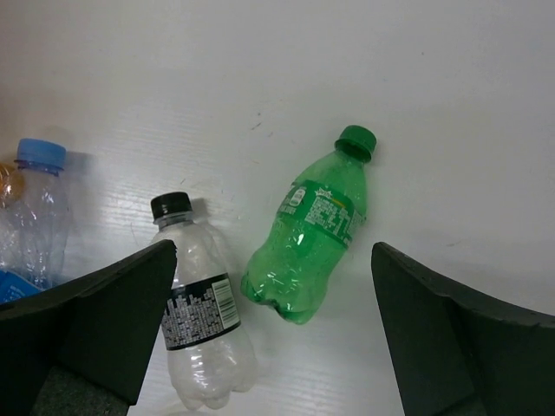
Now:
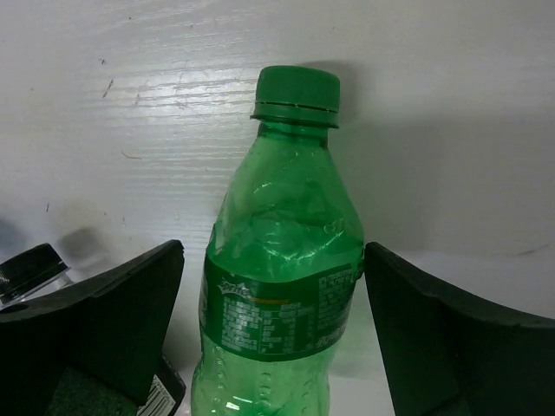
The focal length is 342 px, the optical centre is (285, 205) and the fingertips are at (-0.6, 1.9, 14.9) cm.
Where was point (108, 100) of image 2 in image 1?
[254, 132]
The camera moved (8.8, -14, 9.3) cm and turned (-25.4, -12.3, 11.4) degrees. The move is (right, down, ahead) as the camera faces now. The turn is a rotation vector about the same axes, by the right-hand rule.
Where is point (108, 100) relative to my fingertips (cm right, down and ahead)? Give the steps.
Same point in image 1: (254, 132)
Lens distortion: small
With the camera's turn undone = (254, 132) rotated by (25.4, 12.3, -11.4) degrees = (295, -54)
Shift in x = 295 - 108 = 187 px
Pixels from centre = 295 - 285 = 10 px
Depth = (focal length * move right - pixels from centre * move ahead) / shift = (342 * 8.8 - 10 * 9.3) / 187 = (3009.6 - 93) / 187 = 2916.6 / 187 = 15.6 cm
Right of the camera = (x - centre x) * depth / focal length = (108 - 285) * 15.6 / 342 = -8.1 cm
Down from the camera = (y - centre y) * depth / focal length = (100 - 205) * 15.6 / 342 = -4.8 cm
Offset = (right, down, depth) - fingertips = (-8.1, -4.8, 15.6) - (-0.6, 1.9, 14.9) = (-7.5, -6.7, 0.7) cm
If I closed now, would that point be between the fingertips? no
